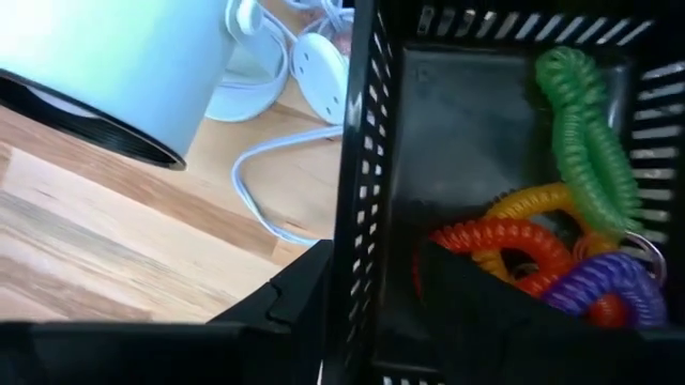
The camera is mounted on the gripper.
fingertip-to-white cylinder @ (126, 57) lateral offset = 10.3 cm left
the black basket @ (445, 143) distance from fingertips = 5.9 cm
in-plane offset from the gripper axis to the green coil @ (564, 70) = 7.1 cm right, 5.4 cm up
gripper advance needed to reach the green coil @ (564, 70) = 4.0 cm
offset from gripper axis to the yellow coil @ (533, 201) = 5.9 cm right, 0.8 cm up
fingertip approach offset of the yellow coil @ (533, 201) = 2.3 cm
